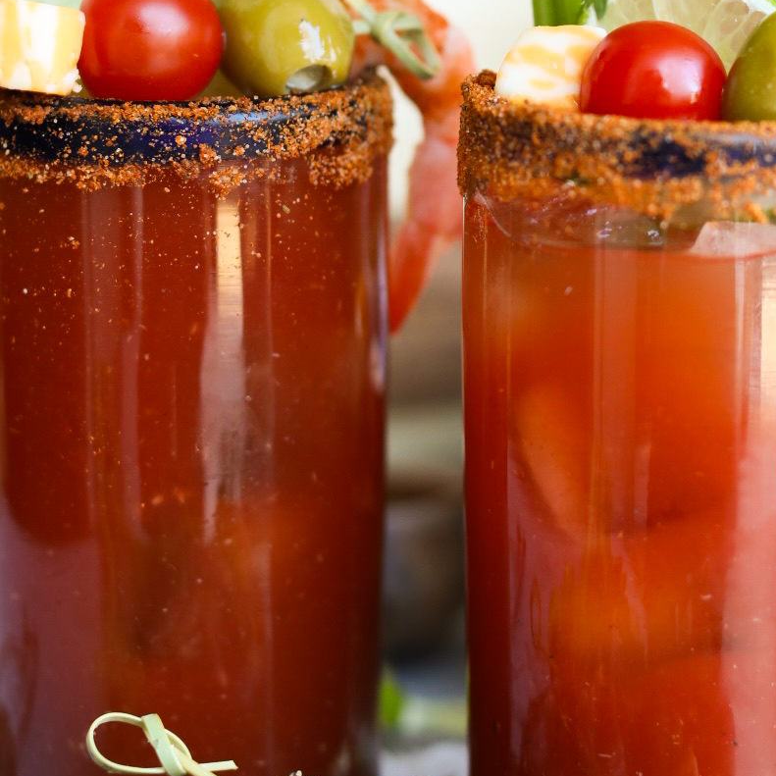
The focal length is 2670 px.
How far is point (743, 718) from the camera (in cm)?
46.2
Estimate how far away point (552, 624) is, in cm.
46.8
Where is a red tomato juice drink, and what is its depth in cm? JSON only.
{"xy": [699, 495], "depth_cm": 45.3}
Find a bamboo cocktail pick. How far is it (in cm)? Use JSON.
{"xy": [181, 766], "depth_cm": 43.7}
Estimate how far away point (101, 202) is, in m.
0.475
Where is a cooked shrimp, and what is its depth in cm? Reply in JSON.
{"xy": [433, 151], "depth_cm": 55.7}
